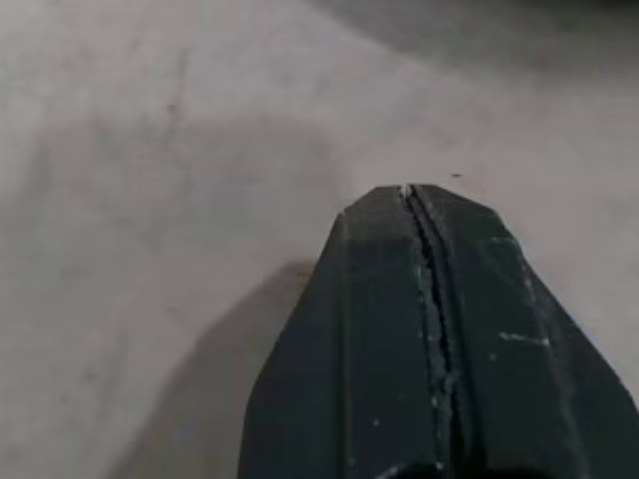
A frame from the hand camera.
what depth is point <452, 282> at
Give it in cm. 7.2 centimeters
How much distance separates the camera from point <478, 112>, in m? 0.124 meters
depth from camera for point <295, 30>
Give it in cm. 13.6 centimeters
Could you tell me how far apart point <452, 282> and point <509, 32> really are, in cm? 7.4 centimeters
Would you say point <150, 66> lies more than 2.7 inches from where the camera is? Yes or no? yes
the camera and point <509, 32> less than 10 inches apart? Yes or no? yes
